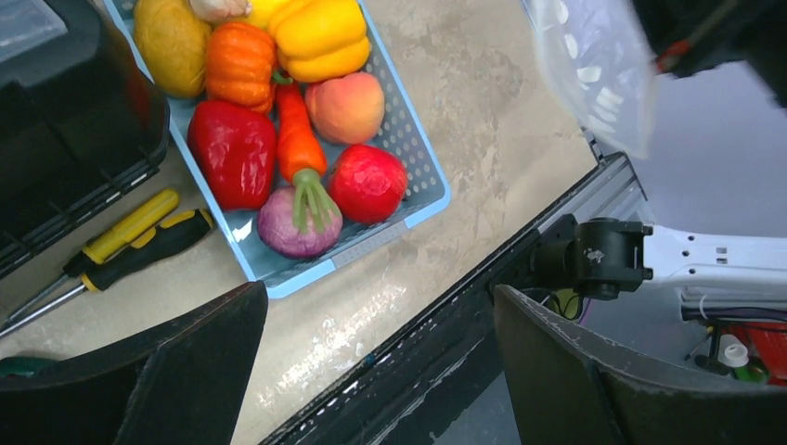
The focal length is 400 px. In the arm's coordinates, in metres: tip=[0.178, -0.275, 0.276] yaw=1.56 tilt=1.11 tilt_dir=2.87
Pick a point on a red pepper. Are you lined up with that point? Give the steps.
Red pepper: pixel (230, 132)
Going straight down, the gripper lands at: (259, 301)
Gap right in the image ≈ -0.044 m
Gap up in the image ≈ 0.134 m
Image right, in the arm's axes = (cos(yaw), sin(yaw)) = (cos(1.56), sin(1.56)) = (0.011, 1.000)
Image up, in the arm's axes = (-sin(yaw), cos(yaw)) = (-1.000, 0.011)
Move = gap right × image right + gap up × image up = -0.044 × (0.011, 1.000) + 0.134 × (-1.000, 0.011) = (-0.134, -0.043) m
Goal = tip + move = (0.178, -0.275) + (-0.134, -0.043) = (0.044, -0.318) m
Length of the move = √((-0.134)² + (-0.043)²) = 0.141 m
Lined up (within 0.02 m)? 0.141 ≥ 0.02, so no
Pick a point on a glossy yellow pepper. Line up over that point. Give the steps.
Glossy yellow pepper: pixel (316, 27)
Going straight down, the gripper lands at: (259, 301)
Gap right in the image ≈ 0.013 m
Gap up in the image ≈ 0.231 m
Image right, in the arm's axes = (cos(yaw), sin(yaw)) = (cos(1.56), sin(1.56)) = (0.011, 1.000)
Image up, in the arm's axes = (-sin(yaw), cos(yaw)) = (-1.000, 0.011)
Move = gap right × image right + gap up × image up = 0.013 × (0.011, 1.000) + 0.231 × (-1.000, 0.011) = (-0.231, 0.016) m
Goal = tip + move = (0.178, -0.275) + (-0.231, 0.016) = (-0.053, -0.259) m
Length of the move = √((-0.231)² + 0.016²) = 0.232 m
Lined up before the move (within 0.02 m)? 0.232 ≥ 0.02, so no
